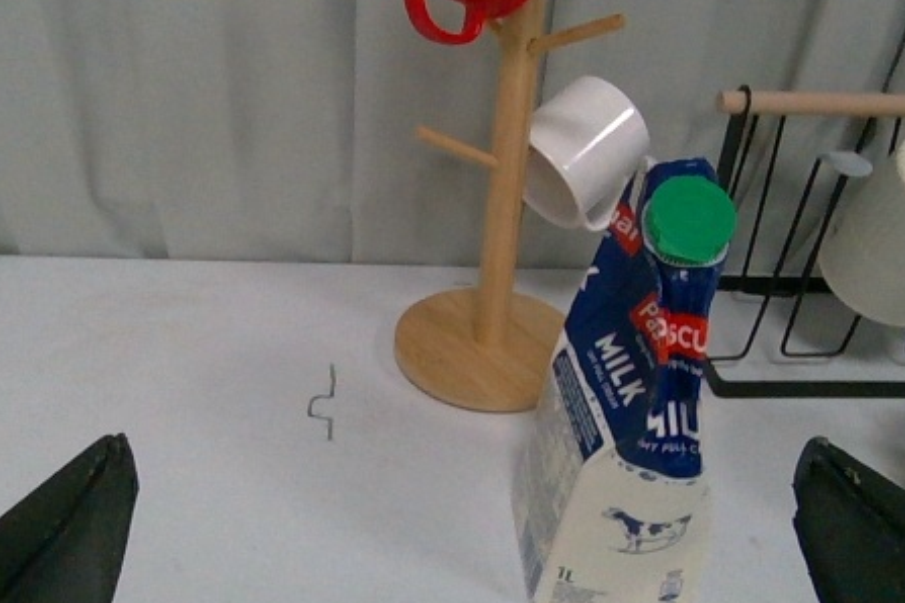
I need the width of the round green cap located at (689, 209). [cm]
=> 3.0 centimeters.
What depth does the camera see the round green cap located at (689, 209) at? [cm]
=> 28.3 centimeters.
